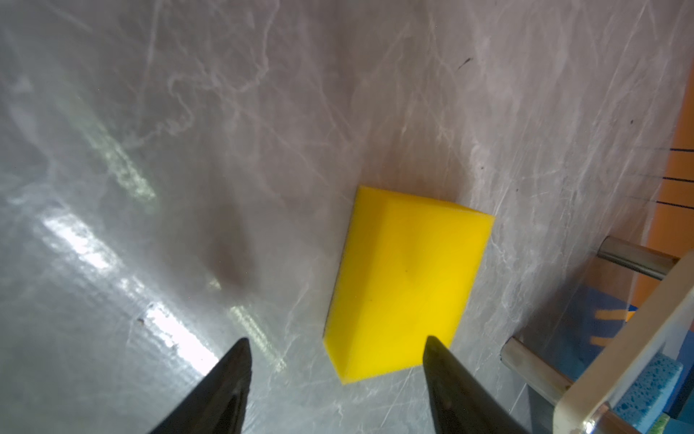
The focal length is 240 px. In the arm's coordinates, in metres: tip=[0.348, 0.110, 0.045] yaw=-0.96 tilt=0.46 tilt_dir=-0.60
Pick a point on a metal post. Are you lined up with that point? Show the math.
Metal post: at (548, 382)
Going straight down, the gripper lands at: (307, 300)
Gap right in the picture ≈ 0.194 m
Gap up in the picture ≈ -0.112 m
Picture right, in the arm's axes = (cos(yaw), sin(yaw)) = (cos(-0.96), sin(-0.96)) = (0.574, -0.819)
Picture up, in the arm's axes = (-sin(yaw), cos(yaw)) = (0.819, 0.574)
Move = gap right × picture right + gap up × picture up = 0.194 × (0.574, -0.819) + (-0.112) × (0.819, 0.574) = (0.020, -0.223) m
Goal = tip + move = (0.348, 0.110) + (0.020, -0.223) = (0.368, -0.113) m
Length of the move = √(0.020² + (-0.223)²) = 0.224 m
Lined up (within 0.02 m)? 0.224 ≥ 0.02, so no
